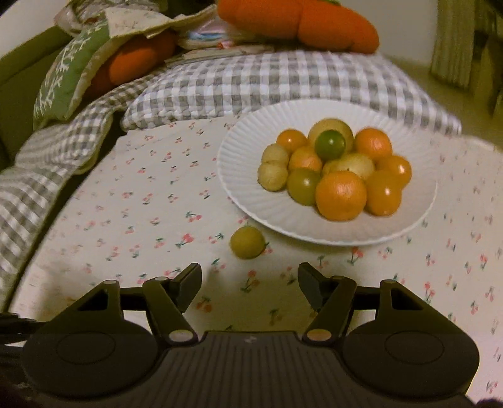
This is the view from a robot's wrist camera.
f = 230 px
**Question:** For my lab report, what is the width of the yellowish round fruit seen at [247, 243], in inches? Roughly is fine. Just the number.
**Answer:** 1

**Question:** Depth reading at the cloth seen at [154, 210], in inches? Roughly is fine. Just the number.
**Answer:** 10

**Question:** What's nearer the camera in this picture, the white ridged plate seen at [240, 153] or the yellowish round fruit seen at [247, 243]?
**Answer:** yellowish round fruit

